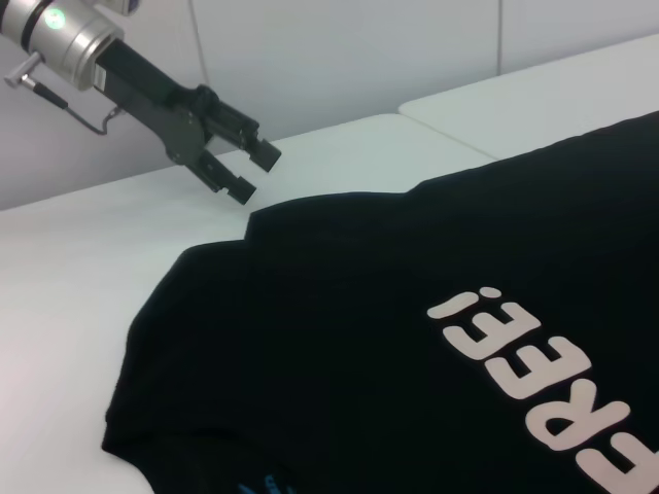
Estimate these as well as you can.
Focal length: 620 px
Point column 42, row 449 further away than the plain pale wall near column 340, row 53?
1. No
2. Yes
1.
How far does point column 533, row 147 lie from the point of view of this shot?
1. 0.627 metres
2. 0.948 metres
1.
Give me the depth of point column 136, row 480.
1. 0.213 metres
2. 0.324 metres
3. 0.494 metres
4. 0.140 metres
2.
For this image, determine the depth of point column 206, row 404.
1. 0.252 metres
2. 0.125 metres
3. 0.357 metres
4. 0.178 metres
3.
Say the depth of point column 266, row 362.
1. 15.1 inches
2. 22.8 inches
1.
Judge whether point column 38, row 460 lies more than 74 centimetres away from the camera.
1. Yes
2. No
2.
